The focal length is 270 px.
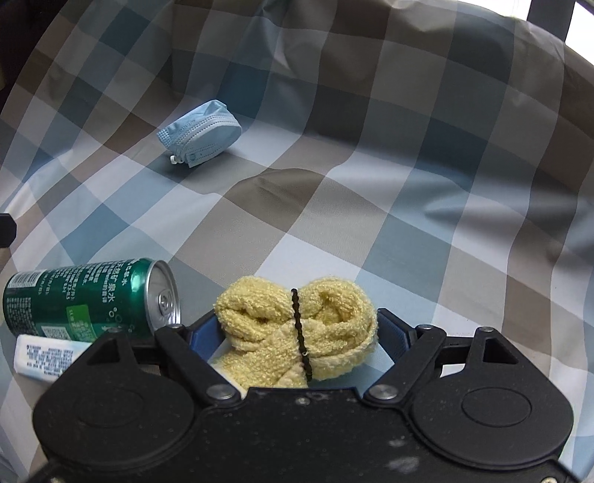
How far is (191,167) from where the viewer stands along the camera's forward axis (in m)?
0.256

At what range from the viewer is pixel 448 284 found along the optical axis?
19.6cm

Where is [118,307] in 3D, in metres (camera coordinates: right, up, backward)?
(-0.097, -0.033, -0.119)

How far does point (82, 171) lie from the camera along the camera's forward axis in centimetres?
26.7

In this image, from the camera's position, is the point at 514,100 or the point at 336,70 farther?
the point at 336,70

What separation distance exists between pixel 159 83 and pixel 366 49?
0.944 feet

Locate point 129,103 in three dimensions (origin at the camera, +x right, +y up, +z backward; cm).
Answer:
(-25.6, 20.8, -31.0)

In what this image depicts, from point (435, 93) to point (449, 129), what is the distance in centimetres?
3.8

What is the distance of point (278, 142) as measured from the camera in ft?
0.948

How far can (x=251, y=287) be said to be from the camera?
128 mm

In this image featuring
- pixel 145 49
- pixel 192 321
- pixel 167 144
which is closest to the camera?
pixel 192 321

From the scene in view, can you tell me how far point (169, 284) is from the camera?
0.160m

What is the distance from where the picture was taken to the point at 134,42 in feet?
0.861

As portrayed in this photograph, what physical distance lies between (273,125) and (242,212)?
5.47 inches

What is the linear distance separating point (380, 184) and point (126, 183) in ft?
0.854

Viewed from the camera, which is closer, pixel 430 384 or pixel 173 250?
pixel 430 384

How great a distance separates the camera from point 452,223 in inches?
8.96

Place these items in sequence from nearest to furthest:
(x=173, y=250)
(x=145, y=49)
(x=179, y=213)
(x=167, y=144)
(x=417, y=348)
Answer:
(x=417, y=348) < (x=173, y=250) < (x=179, y=213) < (x=167, y=144) < (x=145, y=49)

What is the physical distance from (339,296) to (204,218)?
0.143 meters

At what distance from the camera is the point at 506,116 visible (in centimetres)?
19.3

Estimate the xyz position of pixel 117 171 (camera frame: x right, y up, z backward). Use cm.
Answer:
(-21.7, 8.4, -26.2)

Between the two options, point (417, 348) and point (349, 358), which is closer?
point (417, 348)

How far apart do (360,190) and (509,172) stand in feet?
0.522
